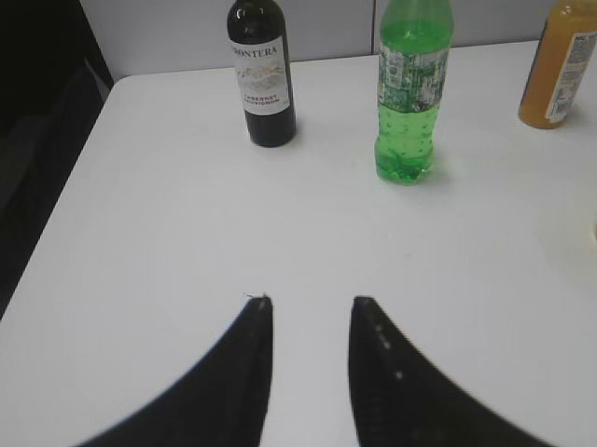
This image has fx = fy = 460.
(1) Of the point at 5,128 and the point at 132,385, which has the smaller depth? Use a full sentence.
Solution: Between the point at 5,128 and the point at 132,385, the one that comes first in depth is the point at 132,385.
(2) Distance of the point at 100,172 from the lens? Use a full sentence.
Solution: The distance from the camera to the point at 100,172 is 21 in.
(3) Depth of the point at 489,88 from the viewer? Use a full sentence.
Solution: The distance from the camera to the point at 489,88 is 24 in.
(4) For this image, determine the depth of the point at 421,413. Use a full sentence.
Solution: The point at 421,413 lies at roughly 3 in from the camera.
